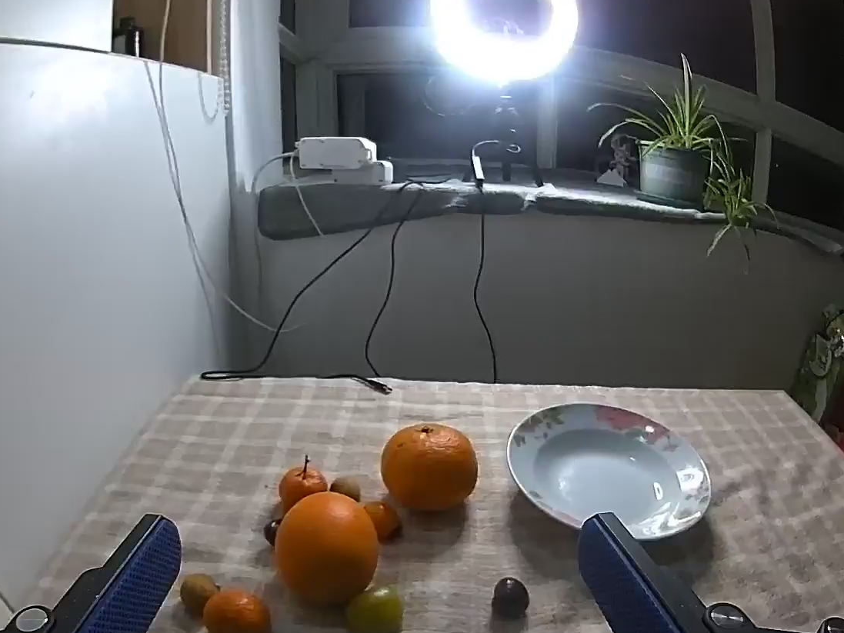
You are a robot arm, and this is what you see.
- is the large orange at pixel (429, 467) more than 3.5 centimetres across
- Yes.
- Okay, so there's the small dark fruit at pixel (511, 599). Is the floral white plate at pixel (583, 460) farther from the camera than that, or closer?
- Farther.
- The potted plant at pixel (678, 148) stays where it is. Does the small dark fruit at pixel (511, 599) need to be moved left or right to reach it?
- Right.
